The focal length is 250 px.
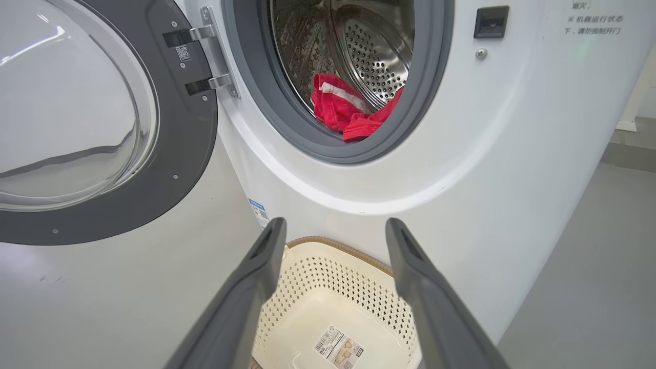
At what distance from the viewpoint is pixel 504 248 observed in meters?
0.260

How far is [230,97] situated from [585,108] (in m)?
0.486

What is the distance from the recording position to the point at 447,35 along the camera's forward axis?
210 mm

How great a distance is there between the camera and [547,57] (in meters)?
0.163

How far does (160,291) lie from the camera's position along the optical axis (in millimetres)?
615

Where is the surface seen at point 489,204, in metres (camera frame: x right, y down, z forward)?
(0.163, 0.021, 0.245)

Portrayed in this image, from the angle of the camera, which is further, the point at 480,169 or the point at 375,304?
the point at 375,304

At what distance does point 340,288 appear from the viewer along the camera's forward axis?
0.512 m

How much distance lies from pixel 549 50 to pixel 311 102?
35.5 centimetres

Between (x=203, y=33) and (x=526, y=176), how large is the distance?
1.553ft

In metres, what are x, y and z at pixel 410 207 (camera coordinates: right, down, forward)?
(0.107, 0.031, 0.315)

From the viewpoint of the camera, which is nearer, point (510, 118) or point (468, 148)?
point (510, 118)

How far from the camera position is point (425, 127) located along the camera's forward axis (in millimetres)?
267

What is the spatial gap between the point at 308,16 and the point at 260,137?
0.296m

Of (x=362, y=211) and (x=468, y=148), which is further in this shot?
(x=362, y=211)

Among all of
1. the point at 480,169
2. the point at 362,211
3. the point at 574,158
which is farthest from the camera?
the point at 362,211

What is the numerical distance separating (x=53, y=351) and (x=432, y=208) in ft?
2.735

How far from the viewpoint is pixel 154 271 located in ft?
2.211

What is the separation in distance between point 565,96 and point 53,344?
96.7 centimetres

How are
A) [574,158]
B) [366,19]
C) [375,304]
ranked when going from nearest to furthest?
[574,158] < [375,304] < [366,19]

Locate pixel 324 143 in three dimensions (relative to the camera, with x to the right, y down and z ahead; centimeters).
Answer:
(-0.2, -6.3, 40.1)

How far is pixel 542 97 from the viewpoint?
0.578 ft

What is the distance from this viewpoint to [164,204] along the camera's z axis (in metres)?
0.452
